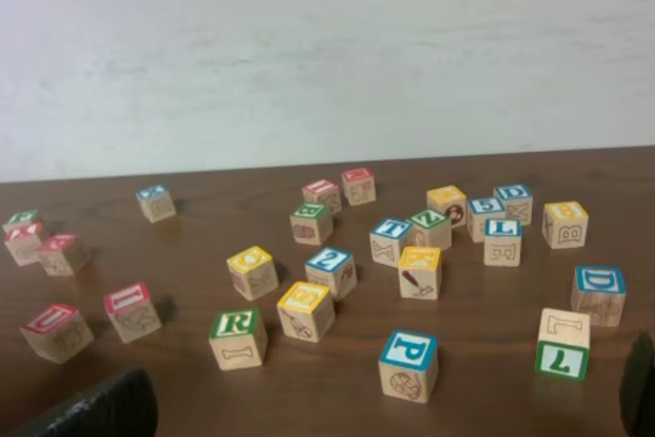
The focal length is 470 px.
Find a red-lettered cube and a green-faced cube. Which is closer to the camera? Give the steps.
Red-lettered cube: pixel (129, 307), depth ≈ 35.2 cm
Green-faced cube: pixel (238, 340), depth ≈ 31.5 cm
Compare the depths: 31.5 < 35.2
Closer to the camera: green-faced cube
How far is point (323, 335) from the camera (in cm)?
34.7
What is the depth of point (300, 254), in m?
0.446
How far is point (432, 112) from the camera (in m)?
0.585
